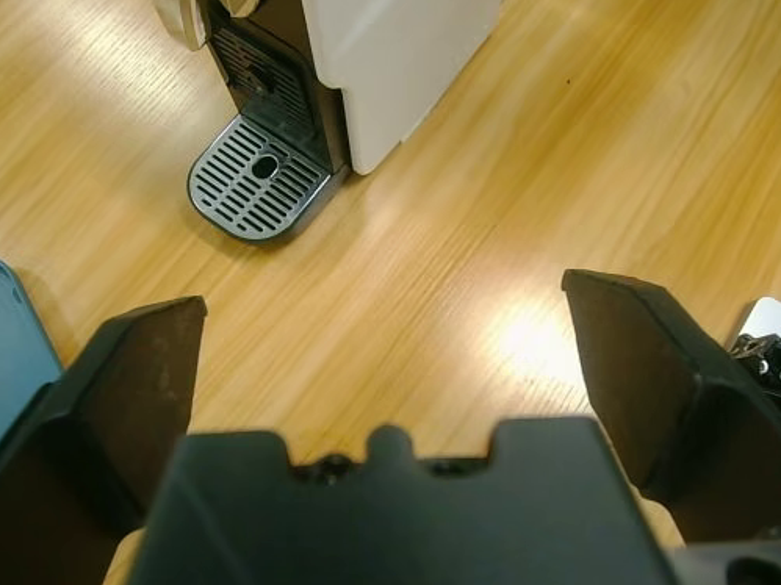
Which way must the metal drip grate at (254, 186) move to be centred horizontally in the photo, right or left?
Right.

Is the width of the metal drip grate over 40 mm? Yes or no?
Yes.

